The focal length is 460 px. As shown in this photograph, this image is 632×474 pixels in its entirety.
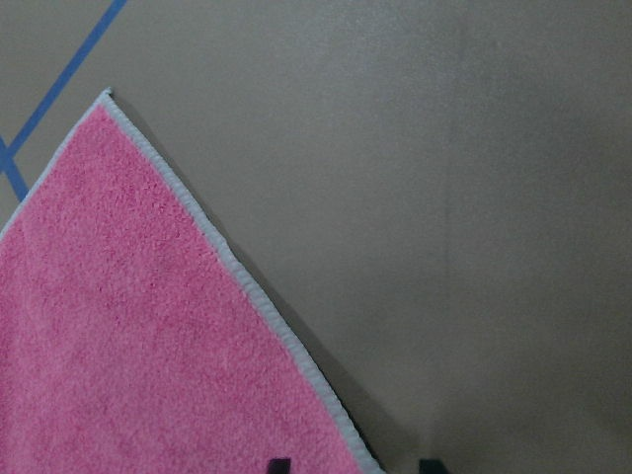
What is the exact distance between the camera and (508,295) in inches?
6.05

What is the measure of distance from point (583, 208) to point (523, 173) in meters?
0.022

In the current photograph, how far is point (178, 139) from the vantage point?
0.230 m

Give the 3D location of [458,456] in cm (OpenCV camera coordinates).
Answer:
(4.8, 7.4, 15.2)

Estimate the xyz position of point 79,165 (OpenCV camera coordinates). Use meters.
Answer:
(-0.134, -0.039, 0.257)

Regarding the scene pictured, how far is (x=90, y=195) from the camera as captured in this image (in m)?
0.248

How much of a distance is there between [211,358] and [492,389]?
0.367 ft

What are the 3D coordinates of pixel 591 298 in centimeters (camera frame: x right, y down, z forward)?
(8.7, 2.0, 14.3)

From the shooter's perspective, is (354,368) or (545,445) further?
(354,368)

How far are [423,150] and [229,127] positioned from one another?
0.094 metres

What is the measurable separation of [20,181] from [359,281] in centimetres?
23.4

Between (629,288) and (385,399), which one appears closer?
(629,288)

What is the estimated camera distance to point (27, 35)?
0.305 meters

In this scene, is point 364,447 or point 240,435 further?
point 240,435

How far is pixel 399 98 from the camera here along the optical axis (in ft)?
0.597

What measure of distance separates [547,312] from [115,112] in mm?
230

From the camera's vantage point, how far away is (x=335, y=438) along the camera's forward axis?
16.4 centimetres

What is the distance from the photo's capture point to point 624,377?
0.136m

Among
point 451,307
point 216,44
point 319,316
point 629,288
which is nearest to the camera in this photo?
point 629,288

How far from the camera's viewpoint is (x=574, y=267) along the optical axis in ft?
0.481

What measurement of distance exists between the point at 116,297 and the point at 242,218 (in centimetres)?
7.9

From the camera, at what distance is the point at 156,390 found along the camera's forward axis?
0.673ft

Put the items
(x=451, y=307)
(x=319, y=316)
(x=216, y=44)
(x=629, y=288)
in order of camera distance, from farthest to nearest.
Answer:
1. (x=216, y=44)
2. (x=319, y=316)
3. (x=451, y=307)
4. (x=629, y=288)
